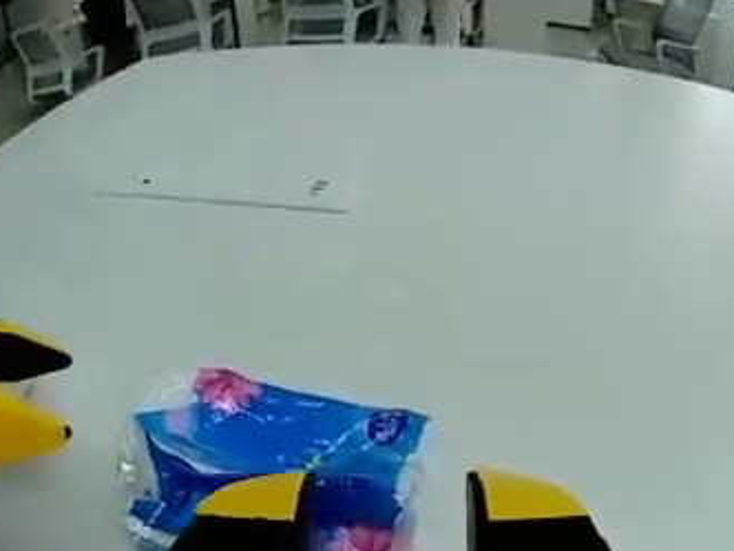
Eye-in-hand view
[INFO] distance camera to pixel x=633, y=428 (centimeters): 21
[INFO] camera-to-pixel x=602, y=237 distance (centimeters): 34
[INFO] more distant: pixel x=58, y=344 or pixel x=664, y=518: pixel x=58, y=344
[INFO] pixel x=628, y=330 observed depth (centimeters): 27
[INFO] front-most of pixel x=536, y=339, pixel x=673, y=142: pixel x=536, y=339
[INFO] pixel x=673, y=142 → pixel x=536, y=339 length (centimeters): 41
